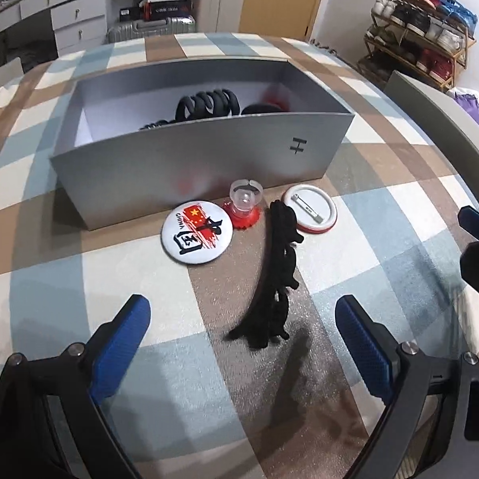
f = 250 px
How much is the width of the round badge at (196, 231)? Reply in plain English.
My estimate is 4.2 centimetres.
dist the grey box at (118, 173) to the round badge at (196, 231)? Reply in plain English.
About 5.5 centimetres.
